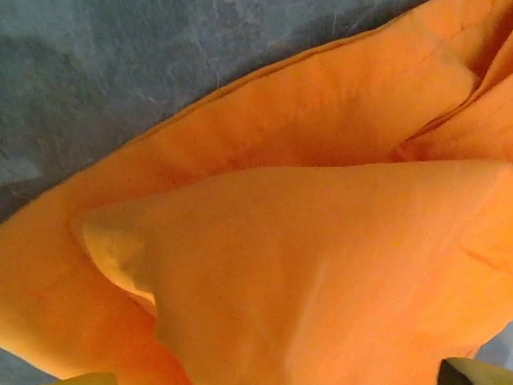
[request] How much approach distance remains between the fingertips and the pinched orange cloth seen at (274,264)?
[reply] Close to 3.6 centimetres.
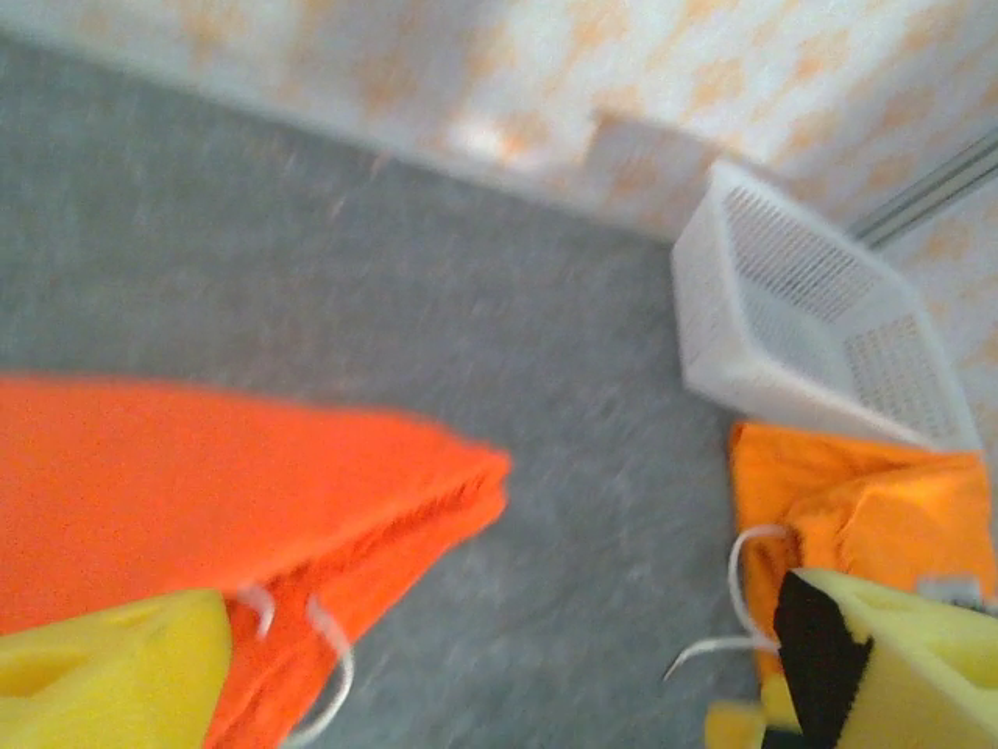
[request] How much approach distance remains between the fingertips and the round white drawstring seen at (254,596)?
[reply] Close to 15.4 centimetres.
